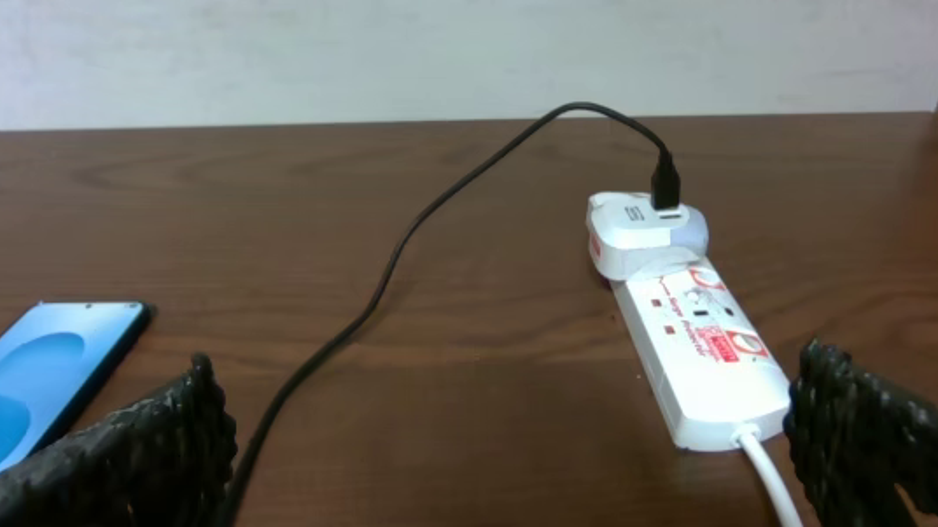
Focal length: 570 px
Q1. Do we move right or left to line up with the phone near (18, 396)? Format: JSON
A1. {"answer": "left"}

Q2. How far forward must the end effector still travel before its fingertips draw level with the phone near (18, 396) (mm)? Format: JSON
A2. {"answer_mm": 150}

